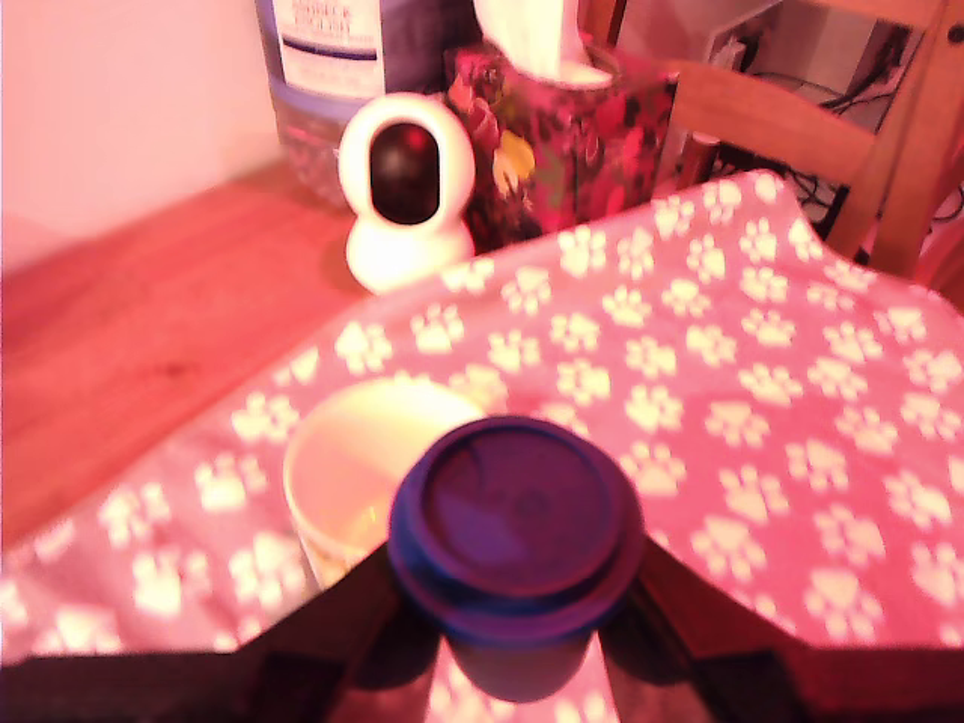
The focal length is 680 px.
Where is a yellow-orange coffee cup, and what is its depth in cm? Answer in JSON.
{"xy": [324, 437], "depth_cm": 27.2}
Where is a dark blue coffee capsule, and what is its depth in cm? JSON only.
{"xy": [515, 527], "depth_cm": 8.4}
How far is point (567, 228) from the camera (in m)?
0.427
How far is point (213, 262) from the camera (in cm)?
46.2
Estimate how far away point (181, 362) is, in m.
0.394
